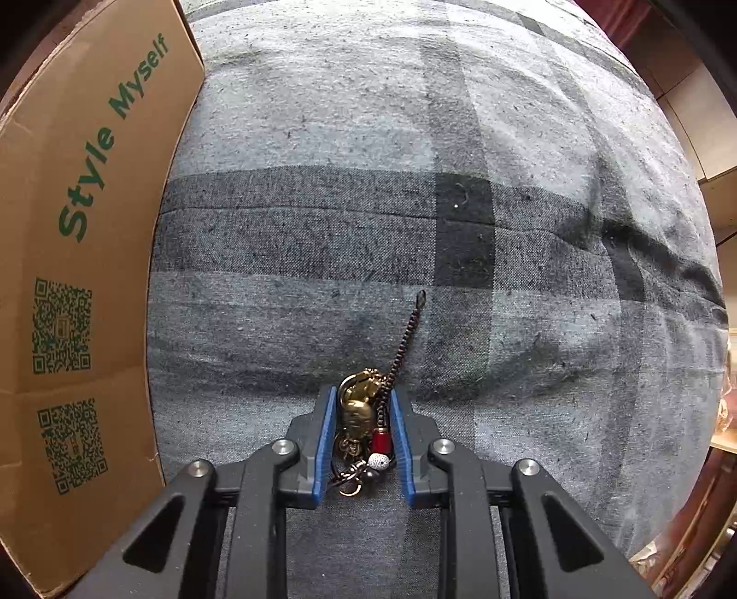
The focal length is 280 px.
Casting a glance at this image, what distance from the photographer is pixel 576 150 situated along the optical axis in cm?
11.6

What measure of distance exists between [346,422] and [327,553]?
0.078m

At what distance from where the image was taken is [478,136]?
0.120 meters

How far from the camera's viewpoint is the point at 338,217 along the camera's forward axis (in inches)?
4.68

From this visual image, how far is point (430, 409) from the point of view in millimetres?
115

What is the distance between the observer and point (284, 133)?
4.75 inches

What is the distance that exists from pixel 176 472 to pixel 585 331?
225mm

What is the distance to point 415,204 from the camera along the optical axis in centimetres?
11.9

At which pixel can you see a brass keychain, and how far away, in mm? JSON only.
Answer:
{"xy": [357, 406], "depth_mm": 109}

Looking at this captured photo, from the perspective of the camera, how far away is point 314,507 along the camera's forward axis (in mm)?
64

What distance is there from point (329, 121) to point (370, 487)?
0.181 meters

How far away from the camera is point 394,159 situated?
12.0 centimetres

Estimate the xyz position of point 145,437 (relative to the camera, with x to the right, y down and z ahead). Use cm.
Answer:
(-11.0, 5.9, 10.2)

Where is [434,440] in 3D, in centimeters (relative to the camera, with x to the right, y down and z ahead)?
(2.2, 3.8, 8.1)

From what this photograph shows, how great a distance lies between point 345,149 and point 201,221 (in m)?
0.079
